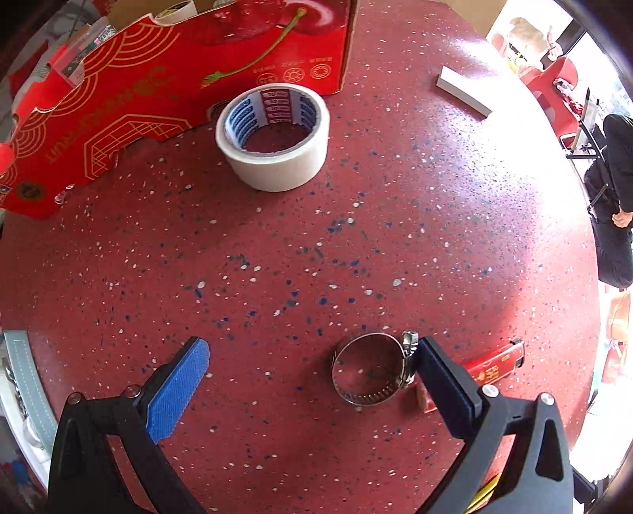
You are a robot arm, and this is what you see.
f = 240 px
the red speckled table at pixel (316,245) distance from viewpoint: 116 millimeters
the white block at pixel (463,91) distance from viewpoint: 120 millimeters
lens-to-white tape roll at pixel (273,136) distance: 123 millimeters
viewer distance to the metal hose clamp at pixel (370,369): 109 millimeters
